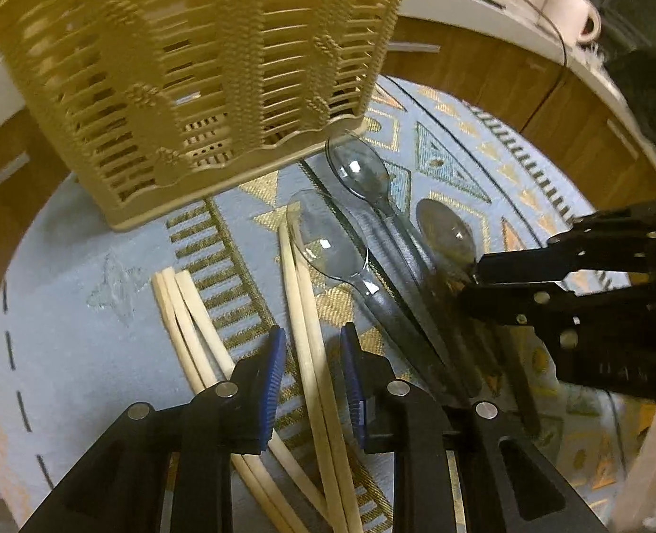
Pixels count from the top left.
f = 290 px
(1) Quick one: depth of the point at <451, 241> in millimeters? Answer in JSON.
Solution: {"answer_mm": 156}
(2) Quick one: depth of the point at <106, 363> in millimeters? Answer in JSON.
Solution: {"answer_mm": 101}
(3) Quick one: depth of the point at <251, 121> in millimeters? Answer in JSON.
Solution: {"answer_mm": 123}
(4) Quick one: depth of the point at <165, 365> in millimeters? Answer in JSON.
Solution: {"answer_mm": 107}
